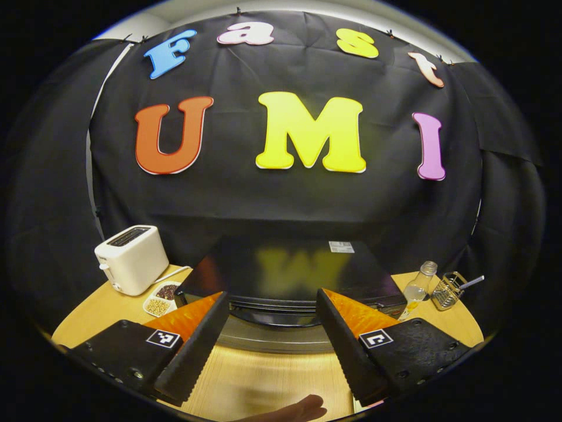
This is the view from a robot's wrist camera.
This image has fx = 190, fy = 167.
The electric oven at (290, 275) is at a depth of 26 cm.
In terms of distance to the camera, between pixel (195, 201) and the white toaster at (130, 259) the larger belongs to pixel (195, 201).
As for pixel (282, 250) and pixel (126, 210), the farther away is pixel (126, 210).
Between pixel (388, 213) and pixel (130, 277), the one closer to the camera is pixel (130, 277).
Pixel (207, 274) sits 25 cm from the camera.
